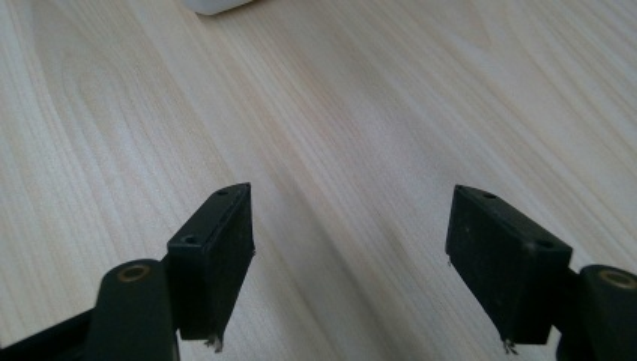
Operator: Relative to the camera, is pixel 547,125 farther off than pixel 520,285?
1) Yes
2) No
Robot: 1) Yes
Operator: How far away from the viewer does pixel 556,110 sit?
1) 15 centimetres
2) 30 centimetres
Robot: 1) 15 centimetres
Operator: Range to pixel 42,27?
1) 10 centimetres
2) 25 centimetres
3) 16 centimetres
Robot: 3) 16 centimetres
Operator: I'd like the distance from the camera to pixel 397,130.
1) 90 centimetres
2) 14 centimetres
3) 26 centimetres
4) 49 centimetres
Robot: 2) 14 centimetres
